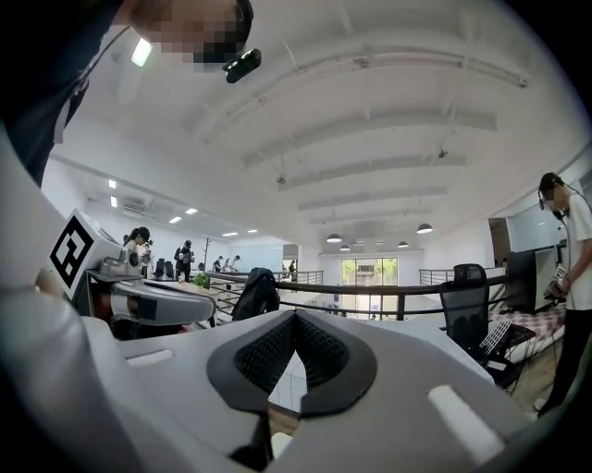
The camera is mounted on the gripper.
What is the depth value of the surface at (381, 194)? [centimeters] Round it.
386 cm.
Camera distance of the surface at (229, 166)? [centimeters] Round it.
275 cm.
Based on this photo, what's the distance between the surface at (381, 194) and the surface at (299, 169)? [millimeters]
2672 mm.
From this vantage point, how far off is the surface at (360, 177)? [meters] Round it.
3.39 m.
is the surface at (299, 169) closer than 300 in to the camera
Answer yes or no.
Yes.
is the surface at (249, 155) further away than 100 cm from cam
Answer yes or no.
Yes.
